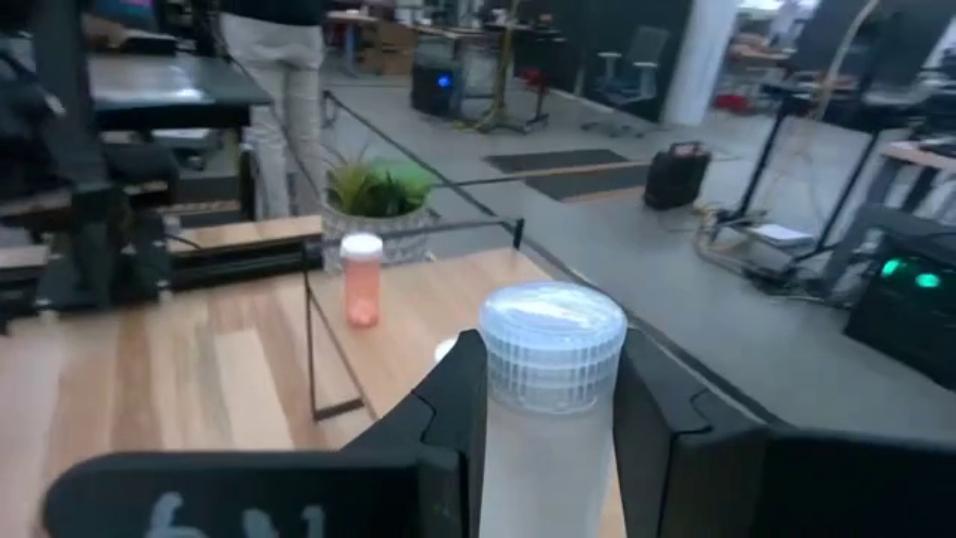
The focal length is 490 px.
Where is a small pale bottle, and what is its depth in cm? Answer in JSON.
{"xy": [360, 248], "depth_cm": 31.6}
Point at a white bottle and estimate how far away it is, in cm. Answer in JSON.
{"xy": [553, 323], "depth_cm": 9.6}
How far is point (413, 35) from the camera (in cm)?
533.0
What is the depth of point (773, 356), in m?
2.034
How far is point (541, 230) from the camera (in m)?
2.888
